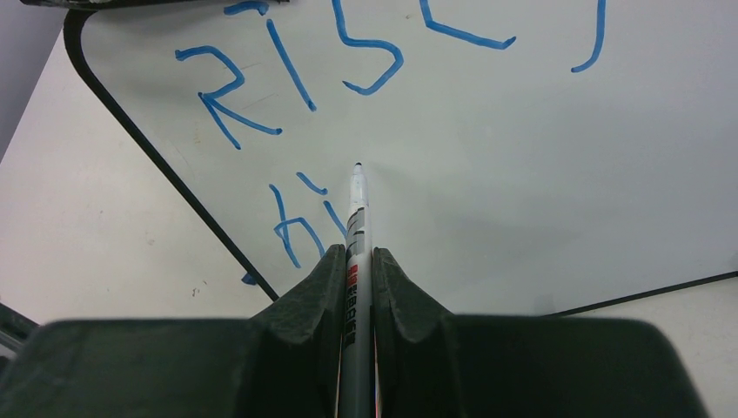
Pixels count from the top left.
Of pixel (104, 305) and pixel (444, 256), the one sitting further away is pixel (104, 305).
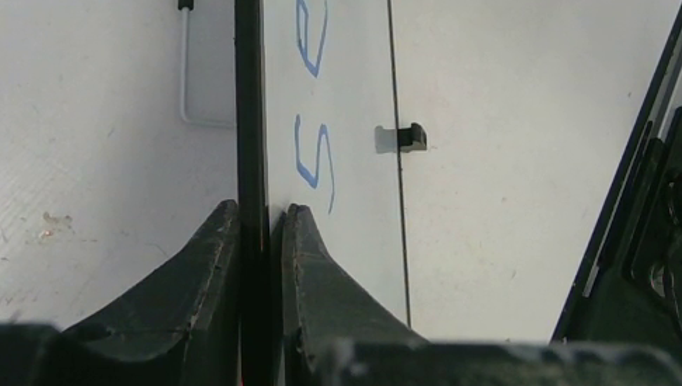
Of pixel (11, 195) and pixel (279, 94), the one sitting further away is pixel (11, 195).
